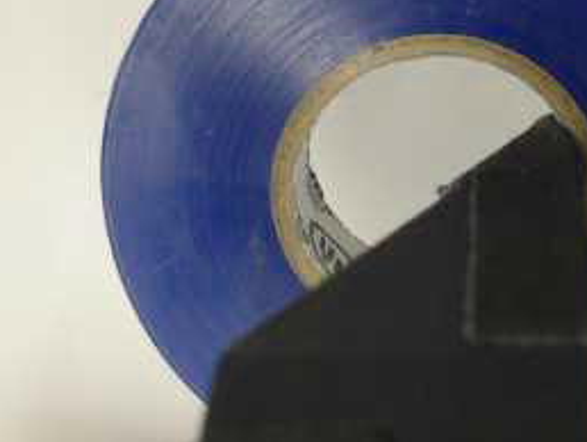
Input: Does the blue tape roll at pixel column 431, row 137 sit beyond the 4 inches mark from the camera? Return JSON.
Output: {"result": true}
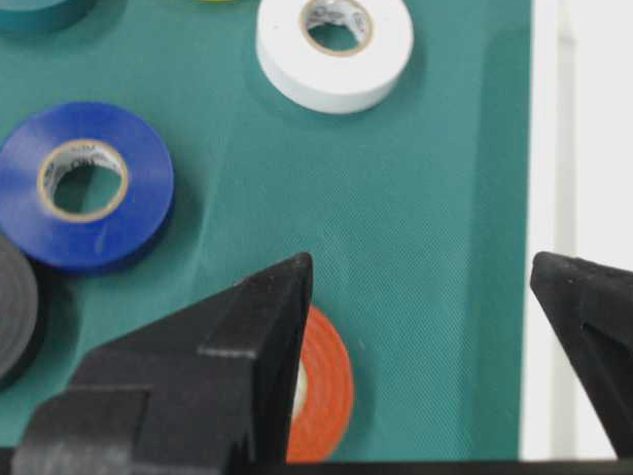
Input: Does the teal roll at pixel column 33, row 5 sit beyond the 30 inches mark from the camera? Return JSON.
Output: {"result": false}
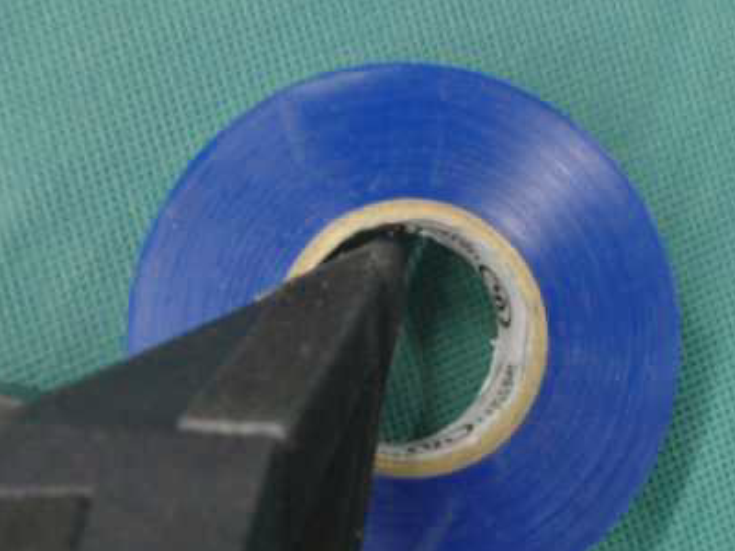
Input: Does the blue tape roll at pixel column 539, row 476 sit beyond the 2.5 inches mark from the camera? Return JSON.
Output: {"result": true}
